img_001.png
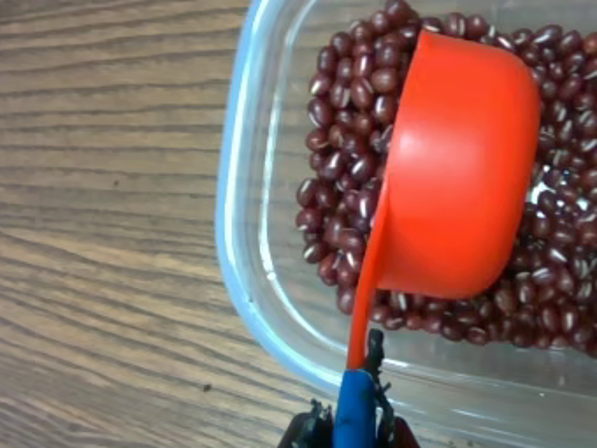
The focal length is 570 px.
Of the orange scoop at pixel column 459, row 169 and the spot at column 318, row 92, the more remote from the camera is the spot at column 318, row 92.
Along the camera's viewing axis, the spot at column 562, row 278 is 0.149 m out.
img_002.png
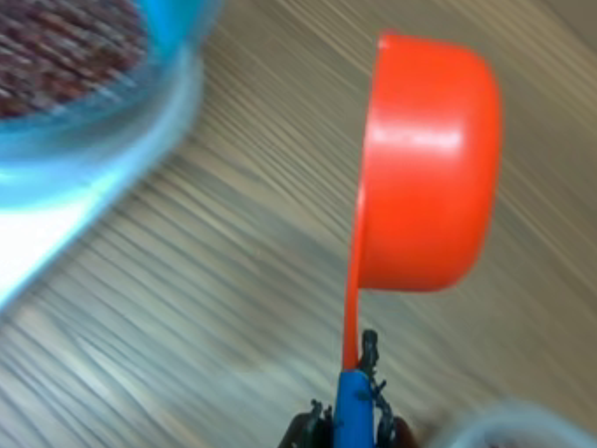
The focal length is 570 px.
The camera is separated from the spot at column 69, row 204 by 0.271 m.
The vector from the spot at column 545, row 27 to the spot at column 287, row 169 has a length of 0.230 m.
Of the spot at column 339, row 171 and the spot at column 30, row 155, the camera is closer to the spot at column 30, row 155.
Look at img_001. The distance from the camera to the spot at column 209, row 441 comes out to 0.214 m.
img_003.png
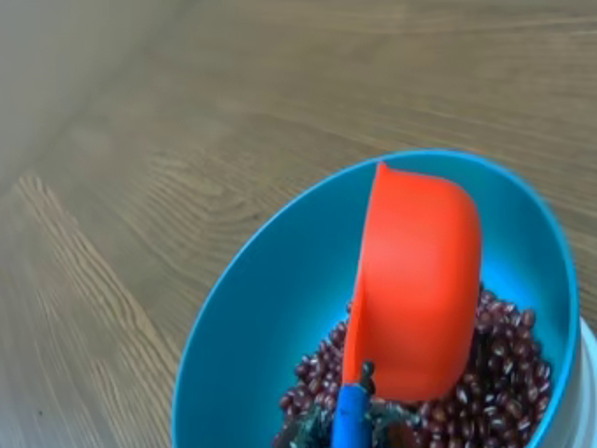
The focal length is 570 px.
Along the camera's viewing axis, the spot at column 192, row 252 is 0.504 m out.
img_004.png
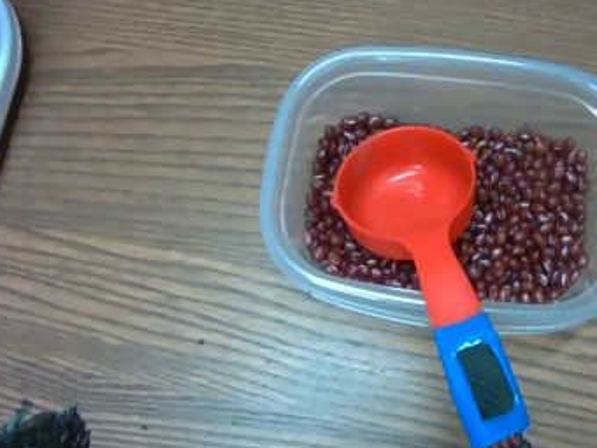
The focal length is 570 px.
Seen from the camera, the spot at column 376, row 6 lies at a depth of 0.349 m.
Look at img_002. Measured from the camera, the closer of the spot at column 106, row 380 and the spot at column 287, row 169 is the spot at column 106, row 380.
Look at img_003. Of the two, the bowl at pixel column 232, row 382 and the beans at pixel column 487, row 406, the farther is the bowl.
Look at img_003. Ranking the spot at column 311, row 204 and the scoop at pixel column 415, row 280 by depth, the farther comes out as the spot at column 311, row 204.
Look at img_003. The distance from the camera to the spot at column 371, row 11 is 0.592 m.
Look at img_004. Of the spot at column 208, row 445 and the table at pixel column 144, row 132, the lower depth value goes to the spot at column 208, row 445.
